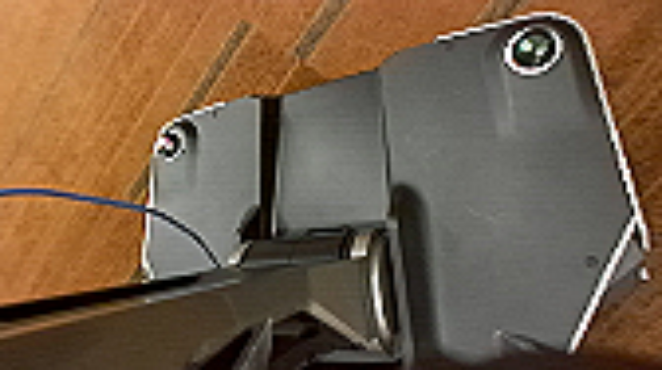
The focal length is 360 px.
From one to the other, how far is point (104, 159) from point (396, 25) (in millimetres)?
920

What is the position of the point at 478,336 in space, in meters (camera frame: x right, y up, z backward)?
(0.154, -0.158, -0.369)

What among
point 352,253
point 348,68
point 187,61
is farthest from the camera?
point 187,61

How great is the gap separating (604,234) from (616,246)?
0.046ft

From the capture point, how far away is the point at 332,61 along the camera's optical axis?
0.801 m

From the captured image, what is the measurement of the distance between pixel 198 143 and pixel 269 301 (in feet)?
1.393

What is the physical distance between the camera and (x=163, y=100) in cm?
101.3

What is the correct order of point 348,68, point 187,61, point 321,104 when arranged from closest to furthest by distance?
1. point 321,104
2. point 348,68
3. point 187,61

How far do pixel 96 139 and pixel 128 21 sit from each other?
0.368m

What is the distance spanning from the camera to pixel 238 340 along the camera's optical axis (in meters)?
0.195

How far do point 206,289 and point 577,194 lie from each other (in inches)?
14.26

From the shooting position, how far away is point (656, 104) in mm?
547

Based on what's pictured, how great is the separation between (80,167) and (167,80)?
421 mm

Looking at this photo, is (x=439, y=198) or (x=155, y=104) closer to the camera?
(x=439, y=198)

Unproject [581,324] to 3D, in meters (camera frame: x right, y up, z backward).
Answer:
(0.238, -0.133, -0.336)

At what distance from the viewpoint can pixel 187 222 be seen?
0.571 meters

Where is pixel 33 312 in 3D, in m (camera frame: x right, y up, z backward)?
(-0.132, -0.057, -0.158)

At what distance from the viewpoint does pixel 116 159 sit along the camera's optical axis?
1.067 meters

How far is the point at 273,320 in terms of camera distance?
0.221m

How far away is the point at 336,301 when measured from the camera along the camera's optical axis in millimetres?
284

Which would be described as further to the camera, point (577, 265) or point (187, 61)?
point (187, 61)

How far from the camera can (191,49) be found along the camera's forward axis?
976 mm
